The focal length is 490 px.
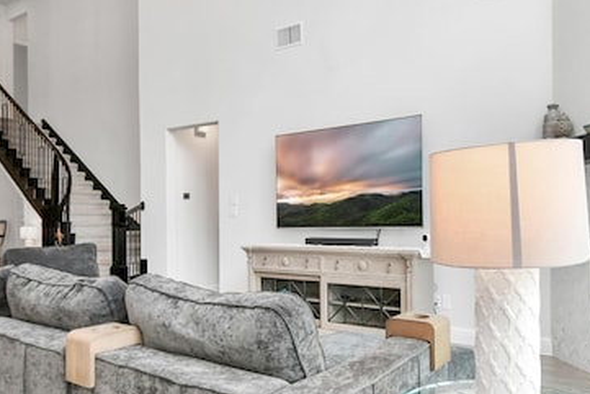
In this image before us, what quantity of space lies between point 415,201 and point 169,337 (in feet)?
10.3

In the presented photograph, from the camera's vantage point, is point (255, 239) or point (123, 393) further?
point (255, 239)

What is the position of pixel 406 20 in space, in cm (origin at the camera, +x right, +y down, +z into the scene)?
(102, -159, 442)

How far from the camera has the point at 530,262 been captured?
996 mm

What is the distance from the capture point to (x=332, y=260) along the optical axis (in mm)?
4484

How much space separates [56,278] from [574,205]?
1.83 metres

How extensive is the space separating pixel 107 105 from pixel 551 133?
22.7ft

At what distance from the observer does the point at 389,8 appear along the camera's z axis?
452cm

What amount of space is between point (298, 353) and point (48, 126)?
933 centimetres

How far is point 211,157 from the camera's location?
704cm

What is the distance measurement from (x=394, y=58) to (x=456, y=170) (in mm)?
3622

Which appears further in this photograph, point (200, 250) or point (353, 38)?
point (200, 250)

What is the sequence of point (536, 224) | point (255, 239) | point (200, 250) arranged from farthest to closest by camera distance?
point (200, 250), point (255, 239), point (536, 224)

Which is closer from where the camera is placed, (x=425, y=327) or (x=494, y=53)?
(x=425, y=327)

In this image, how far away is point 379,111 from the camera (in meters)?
4.56

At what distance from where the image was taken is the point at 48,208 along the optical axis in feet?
24.2

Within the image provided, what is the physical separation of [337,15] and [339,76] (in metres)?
0.59

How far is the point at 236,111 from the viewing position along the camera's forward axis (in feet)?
18.7

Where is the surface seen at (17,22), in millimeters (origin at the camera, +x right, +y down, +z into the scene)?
(-5405, -3436, 10563)

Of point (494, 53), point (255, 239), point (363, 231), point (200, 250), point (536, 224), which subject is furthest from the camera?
point (200, 250)

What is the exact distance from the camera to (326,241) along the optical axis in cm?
479

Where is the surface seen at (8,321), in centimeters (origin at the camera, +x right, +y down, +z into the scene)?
(-110, 49, 206)

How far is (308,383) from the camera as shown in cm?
118
